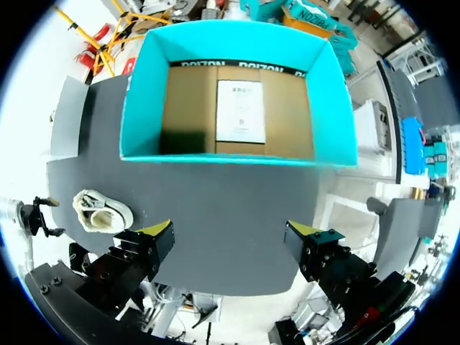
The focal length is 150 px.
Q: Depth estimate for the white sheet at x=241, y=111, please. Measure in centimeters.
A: 34.5
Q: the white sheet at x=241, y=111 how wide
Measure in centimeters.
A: 11.5
